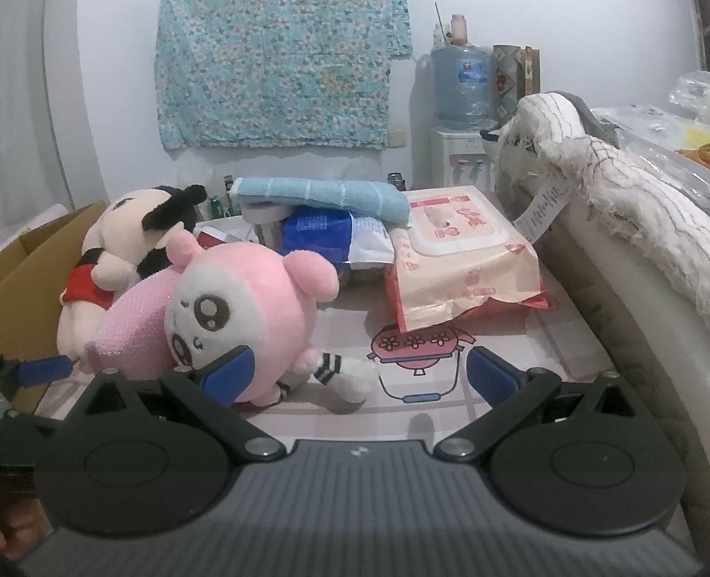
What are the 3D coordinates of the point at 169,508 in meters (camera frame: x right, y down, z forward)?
(-0.030, 0.036, 0.037)

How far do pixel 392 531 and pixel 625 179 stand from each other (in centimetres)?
27.9

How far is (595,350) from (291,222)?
288mm

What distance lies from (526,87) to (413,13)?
0.631 meters

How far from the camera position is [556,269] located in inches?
12.45

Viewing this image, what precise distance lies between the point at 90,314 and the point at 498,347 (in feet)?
1.256

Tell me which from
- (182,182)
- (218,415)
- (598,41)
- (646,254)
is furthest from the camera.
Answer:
(182,182)

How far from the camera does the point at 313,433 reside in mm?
206

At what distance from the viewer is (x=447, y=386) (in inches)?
8.98

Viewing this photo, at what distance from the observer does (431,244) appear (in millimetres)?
285

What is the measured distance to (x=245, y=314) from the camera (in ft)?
0.584

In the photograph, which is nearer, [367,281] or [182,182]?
[367,281]

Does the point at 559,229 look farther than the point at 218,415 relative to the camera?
Yes

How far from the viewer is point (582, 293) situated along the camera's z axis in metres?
0.264

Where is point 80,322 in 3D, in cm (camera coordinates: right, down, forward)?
(-28.0, 4.4, 24.9)

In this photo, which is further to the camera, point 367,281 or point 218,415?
point 367,281

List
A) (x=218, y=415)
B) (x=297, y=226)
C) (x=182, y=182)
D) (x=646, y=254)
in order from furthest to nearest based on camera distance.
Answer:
(x=182, y=182) → (x=297, y=226) → (x=646, y=254) → (x=218, y=415)

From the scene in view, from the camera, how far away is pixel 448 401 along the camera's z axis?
0.217m

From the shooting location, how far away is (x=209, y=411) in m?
0.068

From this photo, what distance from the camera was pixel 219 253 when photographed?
0.667 ft

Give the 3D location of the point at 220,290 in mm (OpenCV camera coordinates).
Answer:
(-80, 7, 180)

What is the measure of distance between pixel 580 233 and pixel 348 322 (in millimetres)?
229

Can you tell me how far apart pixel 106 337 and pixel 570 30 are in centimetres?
192.0
